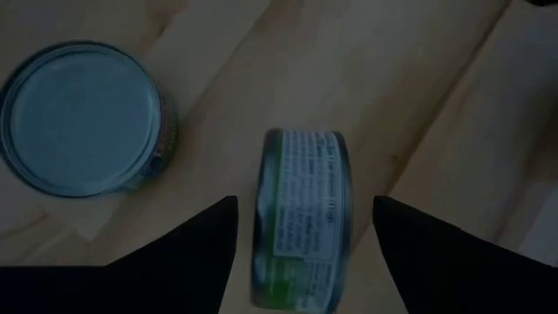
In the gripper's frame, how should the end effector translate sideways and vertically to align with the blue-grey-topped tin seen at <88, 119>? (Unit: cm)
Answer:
left by 11.0 cm, up by 2.4 cm
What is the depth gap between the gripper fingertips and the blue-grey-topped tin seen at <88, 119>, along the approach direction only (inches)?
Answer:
1.9 in
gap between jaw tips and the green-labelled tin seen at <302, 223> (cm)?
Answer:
2.5 cm
